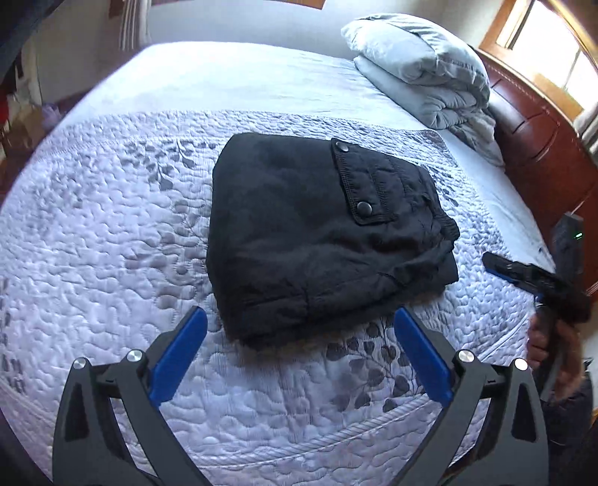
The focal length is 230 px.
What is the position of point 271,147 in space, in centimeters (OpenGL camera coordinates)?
(-3.4, 11.3, -24.3)

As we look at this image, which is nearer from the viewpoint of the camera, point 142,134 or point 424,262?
point 424,262

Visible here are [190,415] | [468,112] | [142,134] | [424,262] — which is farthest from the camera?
[468,112]

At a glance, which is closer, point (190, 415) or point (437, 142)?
point (190, 415)

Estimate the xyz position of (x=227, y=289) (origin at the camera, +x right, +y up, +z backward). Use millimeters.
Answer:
(-58, -34, -171)

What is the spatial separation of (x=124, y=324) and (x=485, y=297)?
566 millimetres

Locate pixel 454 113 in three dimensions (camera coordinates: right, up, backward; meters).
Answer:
(0.715, 0.616, -0.758)

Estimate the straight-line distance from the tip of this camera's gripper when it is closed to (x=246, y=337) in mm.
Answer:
64

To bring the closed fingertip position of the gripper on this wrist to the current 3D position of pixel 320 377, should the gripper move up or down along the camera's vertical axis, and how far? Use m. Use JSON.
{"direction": "down", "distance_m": 0.105}

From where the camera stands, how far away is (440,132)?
739 mm

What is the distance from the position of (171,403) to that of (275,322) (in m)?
0.144

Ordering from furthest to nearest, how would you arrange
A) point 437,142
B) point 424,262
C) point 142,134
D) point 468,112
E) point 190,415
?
point 468,112 → point 437,142 → point 142,134 → point 424,262 → point 190,415

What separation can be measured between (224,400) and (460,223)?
545mm

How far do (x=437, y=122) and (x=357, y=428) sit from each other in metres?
1.030

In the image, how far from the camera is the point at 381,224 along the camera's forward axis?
0.816 feet

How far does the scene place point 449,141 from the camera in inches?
28.09

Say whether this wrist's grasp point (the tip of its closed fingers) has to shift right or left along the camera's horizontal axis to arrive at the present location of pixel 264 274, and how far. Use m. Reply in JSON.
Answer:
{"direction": "left", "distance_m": 0.028}

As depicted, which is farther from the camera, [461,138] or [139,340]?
[461,138]

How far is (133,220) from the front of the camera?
0.822ft

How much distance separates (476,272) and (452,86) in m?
0.893

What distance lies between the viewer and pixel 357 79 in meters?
0.857

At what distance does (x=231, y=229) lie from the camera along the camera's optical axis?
18.9 centimetres

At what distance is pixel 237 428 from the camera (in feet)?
0.547

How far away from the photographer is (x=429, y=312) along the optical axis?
290mm

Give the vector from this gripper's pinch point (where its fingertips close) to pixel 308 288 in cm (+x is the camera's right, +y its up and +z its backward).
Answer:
(0.6, 0.2, -4.7)

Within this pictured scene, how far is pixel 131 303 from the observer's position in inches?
7.72

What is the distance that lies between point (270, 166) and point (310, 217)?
0.069 m
